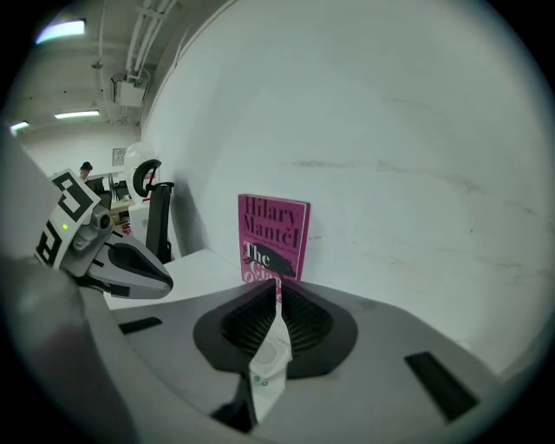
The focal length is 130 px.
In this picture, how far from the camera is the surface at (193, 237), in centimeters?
55.6 cm
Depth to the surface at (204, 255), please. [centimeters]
44.3 cm
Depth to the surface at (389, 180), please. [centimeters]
15.1 cm
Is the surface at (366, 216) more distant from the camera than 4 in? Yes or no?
yes
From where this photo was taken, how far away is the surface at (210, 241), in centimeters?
46.5 cm
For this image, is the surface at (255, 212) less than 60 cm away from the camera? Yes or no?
yes
